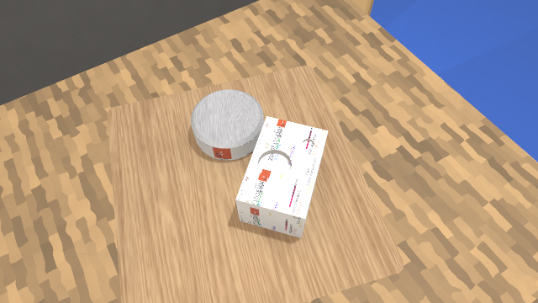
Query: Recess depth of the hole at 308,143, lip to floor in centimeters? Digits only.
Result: 0.3
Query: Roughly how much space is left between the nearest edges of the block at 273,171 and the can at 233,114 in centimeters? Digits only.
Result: 0.7
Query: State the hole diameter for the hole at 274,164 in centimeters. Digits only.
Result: 3.4
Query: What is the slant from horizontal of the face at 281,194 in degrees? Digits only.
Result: 0
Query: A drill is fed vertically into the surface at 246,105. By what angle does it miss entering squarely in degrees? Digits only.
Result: 0
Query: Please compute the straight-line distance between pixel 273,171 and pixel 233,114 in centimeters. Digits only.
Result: 9.5
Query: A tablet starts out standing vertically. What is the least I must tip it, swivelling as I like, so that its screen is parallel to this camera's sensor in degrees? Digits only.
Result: 59
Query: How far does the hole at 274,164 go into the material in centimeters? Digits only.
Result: 0.7
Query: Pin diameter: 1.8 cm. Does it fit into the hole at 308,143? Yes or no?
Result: no
